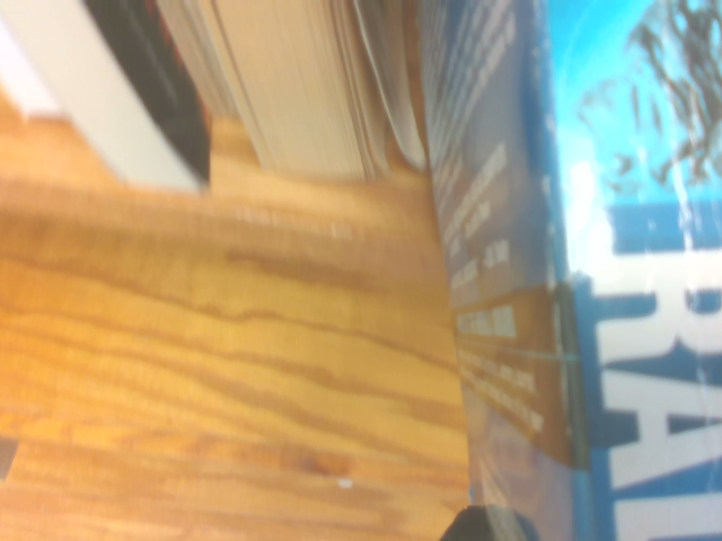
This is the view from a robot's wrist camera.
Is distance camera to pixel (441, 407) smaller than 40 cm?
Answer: No.
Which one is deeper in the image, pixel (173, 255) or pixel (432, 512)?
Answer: Pixel (432, 512).
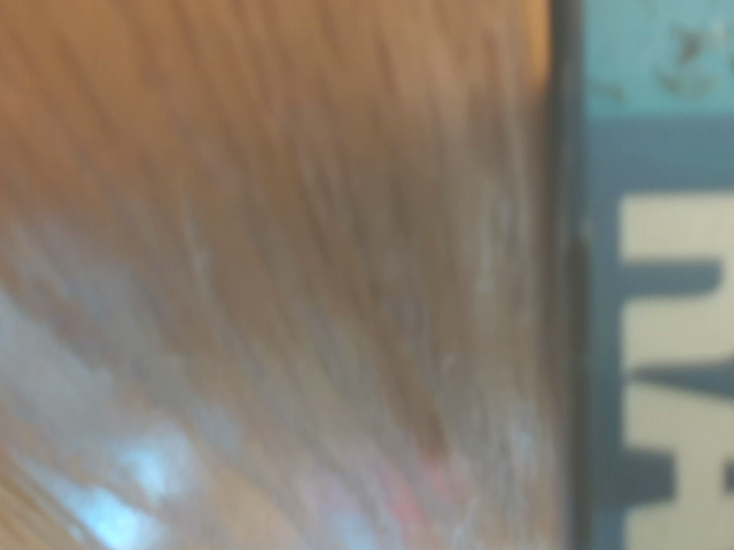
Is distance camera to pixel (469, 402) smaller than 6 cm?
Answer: No.
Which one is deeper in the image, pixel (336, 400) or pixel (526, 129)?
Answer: Pixel (336, 400).
